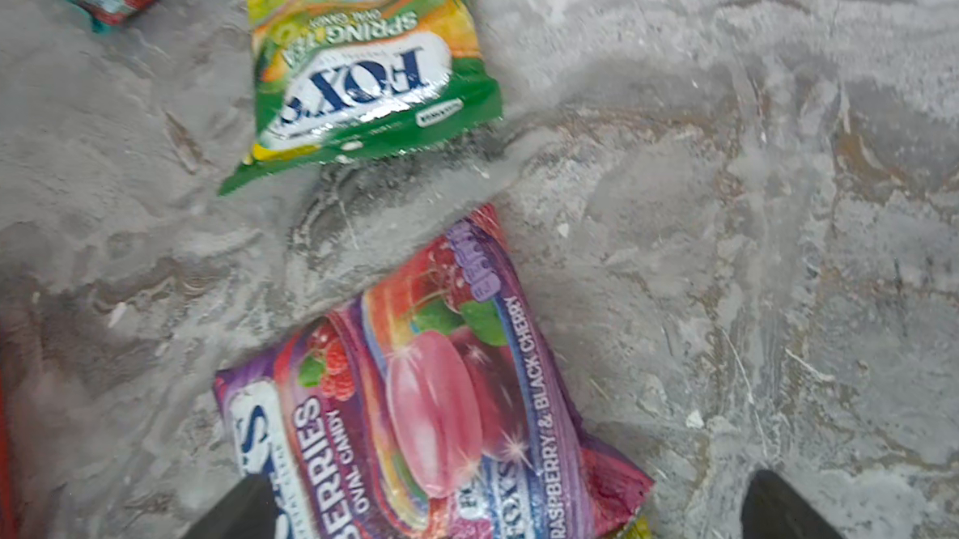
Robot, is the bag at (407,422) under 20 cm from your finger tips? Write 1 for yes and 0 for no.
1
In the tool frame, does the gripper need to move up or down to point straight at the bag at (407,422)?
down
